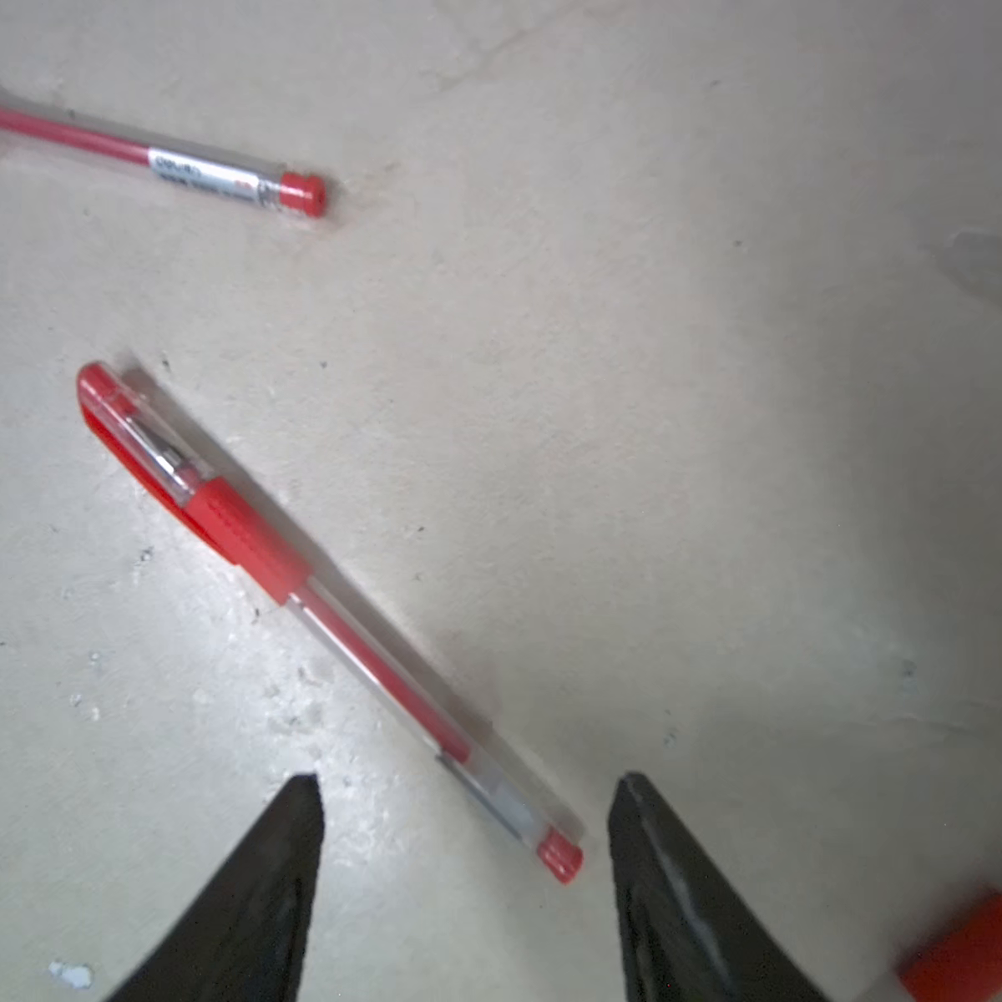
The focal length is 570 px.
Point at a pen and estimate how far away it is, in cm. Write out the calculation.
Pixel: (178, 478)
Edge pixels: (77, 380), (580, 864)
Apparent span = √((580 - 77)² + (864 - 380)²) = 698 px
Actual span ≈ 14.9 cm
Depth = focal length × actual span / apparent span = 570 × 14.9 / 698 = 12.2 cm
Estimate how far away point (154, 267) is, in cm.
13.3
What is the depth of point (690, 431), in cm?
12.7
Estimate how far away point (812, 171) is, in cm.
12.5
